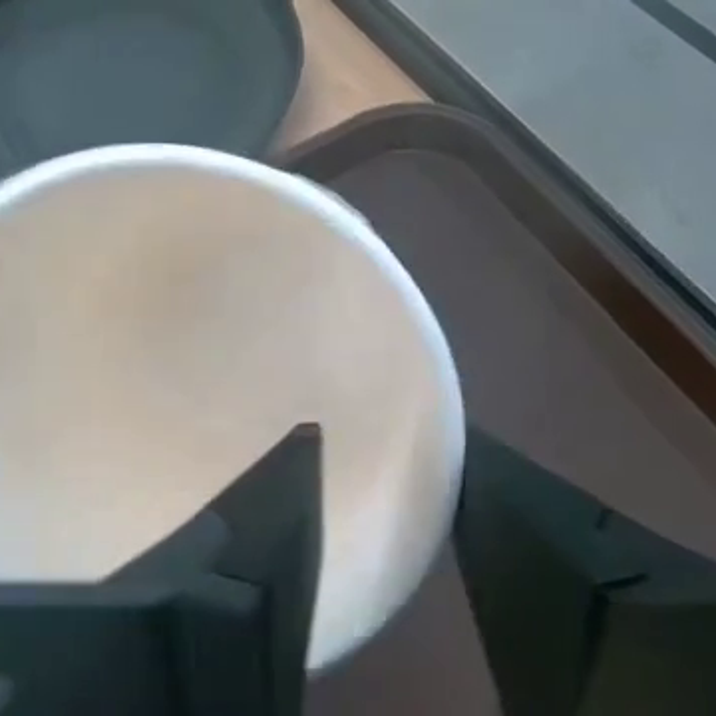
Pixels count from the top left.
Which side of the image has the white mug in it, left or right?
Left.
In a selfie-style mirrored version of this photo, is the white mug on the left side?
No.
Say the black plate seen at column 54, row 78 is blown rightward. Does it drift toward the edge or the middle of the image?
The middle.
